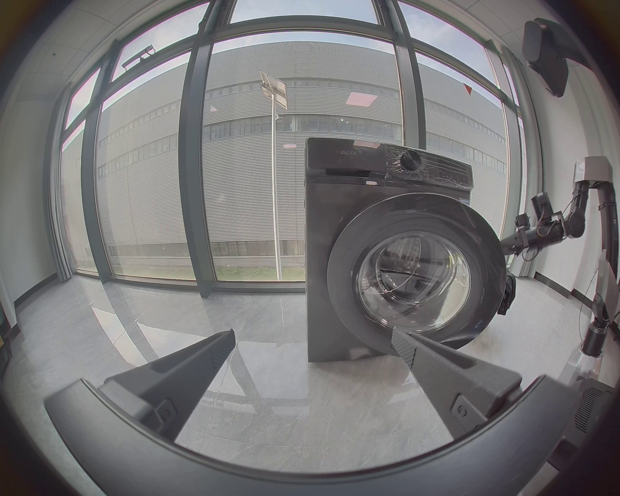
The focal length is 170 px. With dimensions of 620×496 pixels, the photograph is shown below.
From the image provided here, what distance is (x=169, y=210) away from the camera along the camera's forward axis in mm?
1035

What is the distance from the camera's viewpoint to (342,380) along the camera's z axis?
561 millimetres

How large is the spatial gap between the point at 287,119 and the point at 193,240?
38.77 inches

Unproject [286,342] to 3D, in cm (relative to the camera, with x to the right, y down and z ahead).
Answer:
(-11.5, 47.1, 76.2)

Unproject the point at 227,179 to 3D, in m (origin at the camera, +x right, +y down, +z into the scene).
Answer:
(-0.544, -0.454, 1.001)

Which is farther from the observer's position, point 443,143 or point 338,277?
point 443,143

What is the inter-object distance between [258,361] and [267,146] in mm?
1194

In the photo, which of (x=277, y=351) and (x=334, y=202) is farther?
(x=277, y=351)

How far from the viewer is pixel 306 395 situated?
504 millimetres

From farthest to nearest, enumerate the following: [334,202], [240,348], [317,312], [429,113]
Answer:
1. [429,113]
2. [240,348]
3. [317,312]
4. [334,202]

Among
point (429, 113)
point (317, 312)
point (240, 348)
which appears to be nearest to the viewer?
point (317, 312)

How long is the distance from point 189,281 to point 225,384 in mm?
1005

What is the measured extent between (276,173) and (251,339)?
0.977 meters

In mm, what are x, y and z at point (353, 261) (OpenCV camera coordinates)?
(123, 40, 464)

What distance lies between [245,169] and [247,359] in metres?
1.076

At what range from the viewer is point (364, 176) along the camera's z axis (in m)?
0.408

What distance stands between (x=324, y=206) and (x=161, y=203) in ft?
4.369

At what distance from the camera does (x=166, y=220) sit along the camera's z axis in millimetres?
1057

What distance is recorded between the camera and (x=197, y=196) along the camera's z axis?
0.959m

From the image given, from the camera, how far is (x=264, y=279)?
4.061 feet

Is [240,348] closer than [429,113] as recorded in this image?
Yes

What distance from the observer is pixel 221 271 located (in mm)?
1206

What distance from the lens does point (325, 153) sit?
0.388m
